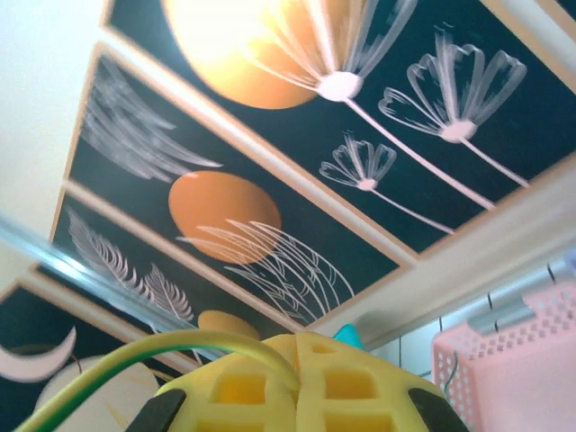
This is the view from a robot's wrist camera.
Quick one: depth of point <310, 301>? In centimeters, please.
78.2 cm
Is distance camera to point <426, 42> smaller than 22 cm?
no
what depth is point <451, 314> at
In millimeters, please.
638 mm
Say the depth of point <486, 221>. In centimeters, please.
55.3 cm
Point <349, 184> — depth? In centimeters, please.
57.0 cm
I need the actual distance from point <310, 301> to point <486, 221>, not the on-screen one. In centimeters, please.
39.0 cm
